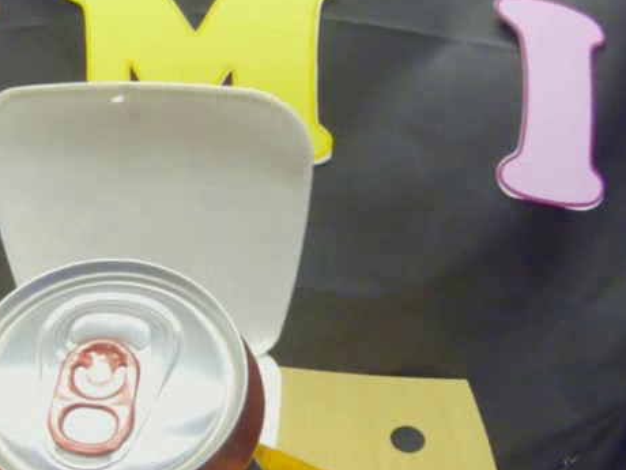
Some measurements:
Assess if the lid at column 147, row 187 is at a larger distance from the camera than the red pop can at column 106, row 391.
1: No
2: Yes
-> 2
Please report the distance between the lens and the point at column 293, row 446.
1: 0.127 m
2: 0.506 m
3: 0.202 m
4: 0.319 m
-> 2
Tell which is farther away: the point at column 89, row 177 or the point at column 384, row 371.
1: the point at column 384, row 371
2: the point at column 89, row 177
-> 1
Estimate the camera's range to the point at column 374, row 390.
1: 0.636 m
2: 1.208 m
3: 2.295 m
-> 1
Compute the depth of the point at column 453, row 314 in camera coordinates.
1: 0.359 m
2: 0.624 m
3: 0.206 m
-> 2
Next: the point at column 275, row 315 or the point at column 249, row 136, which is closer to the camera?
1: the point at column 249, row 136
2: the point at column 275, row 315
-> 1
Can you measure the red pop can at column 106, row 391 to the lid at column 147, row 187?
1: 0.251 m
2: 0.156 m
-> 2
